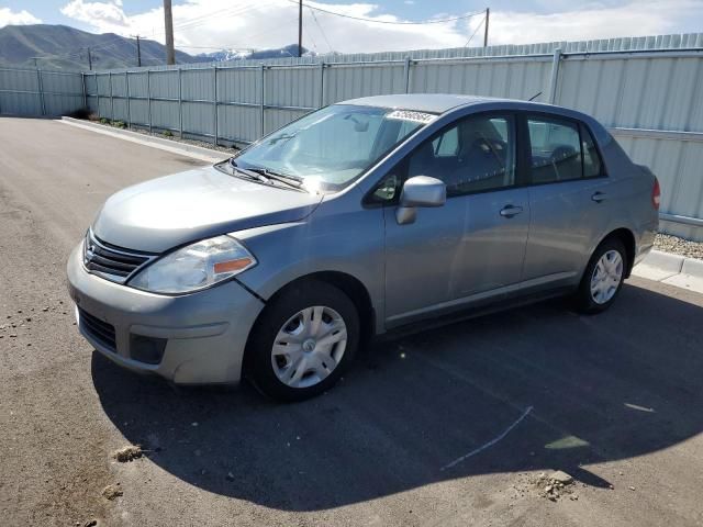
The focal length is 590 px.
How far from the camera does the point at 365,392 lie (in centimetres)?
363

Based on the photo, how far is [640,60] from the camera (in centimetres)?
810

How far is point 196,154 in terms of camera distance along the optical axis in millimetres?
17000

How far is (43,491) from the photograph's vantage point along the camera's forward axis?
2.62 m

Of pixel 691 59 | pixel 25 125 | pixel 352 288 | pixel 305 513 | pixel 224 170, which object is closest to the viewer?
pixel 305 513

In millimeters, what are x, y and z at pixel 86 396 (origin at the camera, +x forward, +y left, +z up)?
(3398, 1536, -773)

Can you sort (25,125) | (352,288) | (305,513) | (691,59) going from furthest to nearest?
1. (25,125)
2. (691,59)
3. (352,288)
4. (305,513)

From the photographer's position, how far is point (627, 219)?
201 inches

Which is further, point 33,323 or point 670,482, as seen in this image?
point 33,323

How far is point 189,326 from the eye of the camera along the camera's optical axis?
2.95 m

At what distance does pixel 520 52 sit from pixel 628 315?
5892 mm

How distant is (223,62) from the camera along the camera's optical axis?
60.4ft

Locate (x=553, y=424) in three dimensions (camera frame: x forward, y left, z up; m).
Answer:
(3.38, -1.16, -0.93)

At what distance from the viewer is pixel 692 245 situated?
7652mm

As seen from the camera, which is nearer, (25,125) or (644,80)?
(644,80)

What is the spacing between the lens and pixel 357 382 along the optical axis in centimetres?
375

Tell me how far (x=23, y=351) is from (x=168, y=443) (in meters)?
1.55

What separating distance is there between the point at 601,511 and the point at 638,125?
7039 mm

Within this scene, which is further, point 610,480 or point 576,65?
point 576,65

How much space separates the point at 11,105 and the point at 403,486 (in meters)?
38.7

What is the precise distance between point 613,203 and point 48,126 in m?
26.8

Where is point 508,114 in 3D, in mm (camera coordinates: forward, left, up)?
(4348, -1159, 1102)

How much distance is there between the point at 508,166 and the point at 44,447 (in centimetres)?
341
